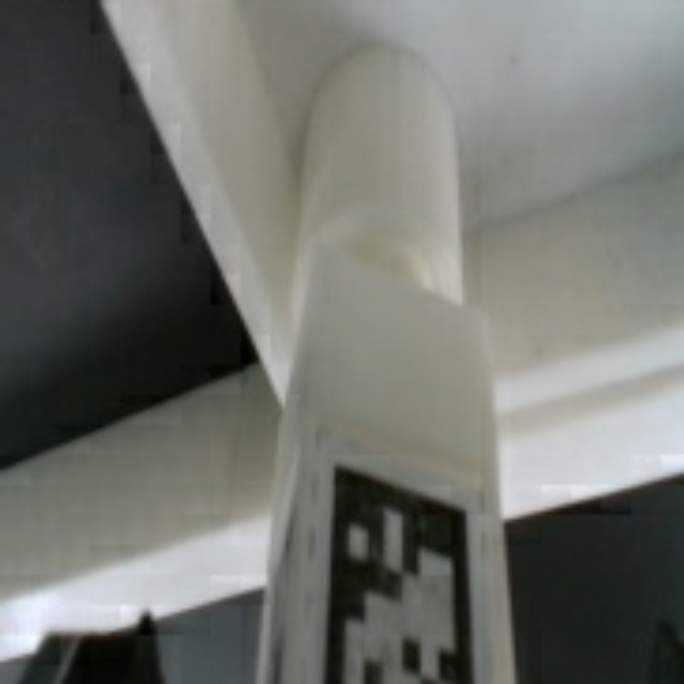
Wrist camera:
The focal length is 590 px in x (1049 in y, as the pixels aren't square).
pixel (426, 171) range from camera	0.11 m.
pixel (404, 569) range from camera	0.08 m.
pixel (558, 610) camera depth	0.24 m.
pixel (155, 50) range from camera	0.09 m.
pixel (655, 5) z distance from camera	0.11 m.
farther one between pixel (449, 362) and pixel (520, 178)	Pixel (520, 178).
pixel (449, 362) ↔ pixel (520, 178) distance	0.05 m.
